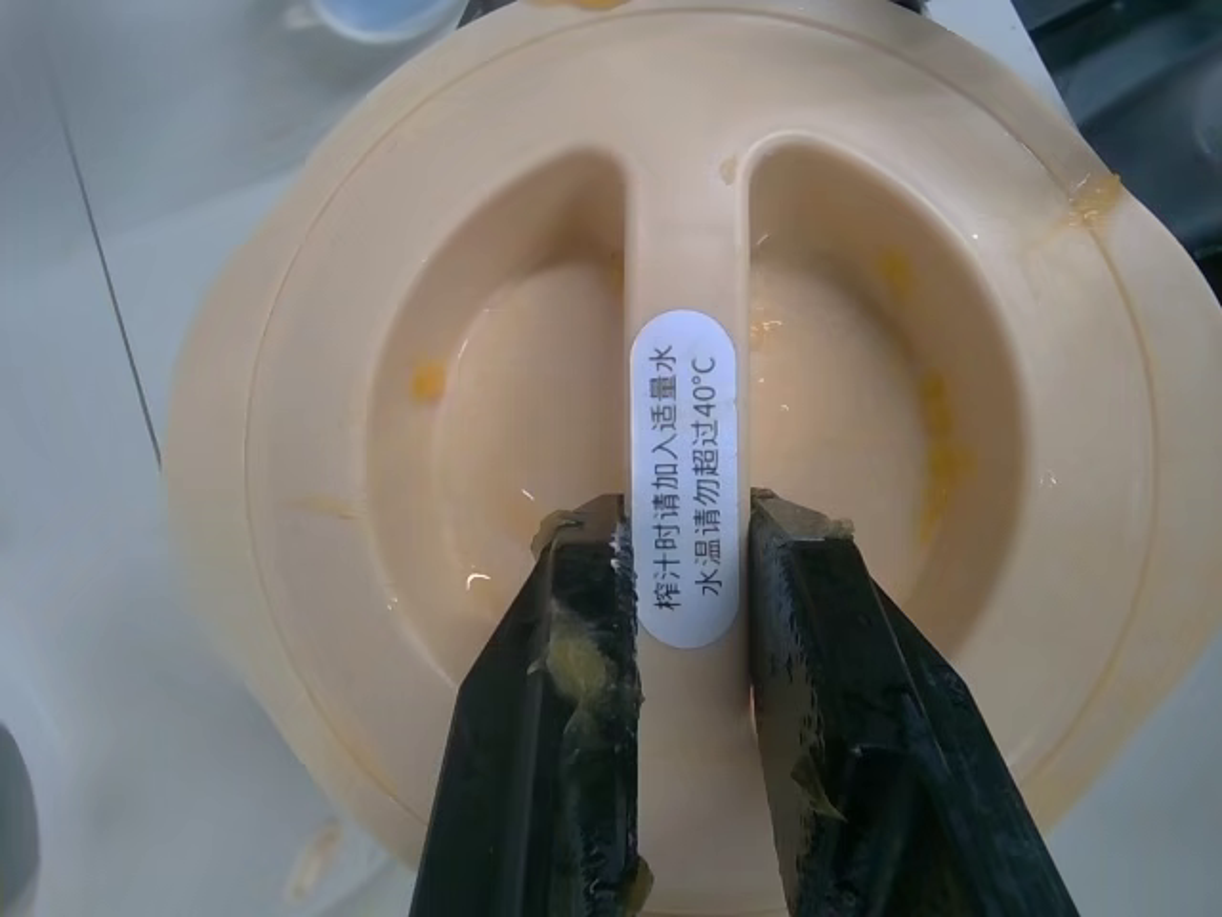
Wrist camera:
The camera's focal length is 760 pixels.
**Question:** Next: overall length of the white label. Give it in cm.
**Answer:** 4.2 cm

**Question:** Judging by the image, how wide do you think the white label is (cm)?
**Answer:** 1.3 cm

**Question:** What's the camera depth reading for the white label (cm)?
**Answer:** 9.6 cm

